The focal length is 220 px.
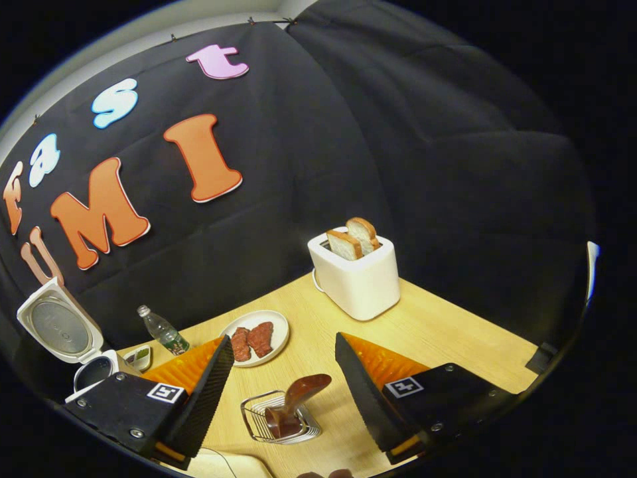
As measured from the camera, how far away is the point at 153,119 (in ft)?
1.309

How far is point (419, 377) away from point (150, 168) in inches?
28.34

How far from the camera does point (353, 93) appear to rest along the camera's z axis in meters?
0.609

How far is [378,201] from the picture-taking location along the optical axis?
809mm

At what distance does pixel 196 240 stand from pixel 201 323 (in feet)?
1.052

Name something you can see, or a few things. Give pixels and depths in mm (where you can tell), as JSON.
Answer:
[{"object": "wire chopstick holder", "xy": [278, 425]}, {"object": "white toaster", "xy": [356, 275], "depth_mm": 358}, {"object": "small water bottle", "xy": [164, 330]}, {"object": "plate", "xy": [278, 318], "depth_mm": 484}, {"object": "small dish", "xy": [139, 356], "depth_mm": 403}, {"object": "cooker", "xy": [71, 332]}]

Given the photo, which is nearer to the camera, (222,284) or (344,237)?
(344,237)

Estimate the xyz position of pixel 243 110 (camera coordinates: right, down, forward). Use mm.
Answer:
(-214, -468, 527)

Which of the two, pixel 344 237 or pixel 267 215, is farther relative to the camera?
pixel 267 215

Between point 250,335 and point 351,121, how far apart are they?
0.854 meters

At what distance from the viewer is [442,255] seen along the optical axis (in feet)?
2.232

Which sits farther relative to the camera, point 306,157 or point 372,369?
point 306,157

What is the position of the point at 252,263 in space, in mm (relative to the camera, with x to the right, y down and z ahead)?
(-215, 93, 665)

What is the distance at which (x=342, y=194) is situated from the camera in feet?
2.423

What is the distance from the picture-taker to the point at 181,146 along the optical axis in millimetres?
473

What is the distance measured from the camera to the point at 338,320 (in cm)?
43.6

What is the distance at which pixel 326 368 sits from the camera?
0.314 metres

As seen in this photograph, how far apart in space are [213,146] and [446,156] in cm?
70.3
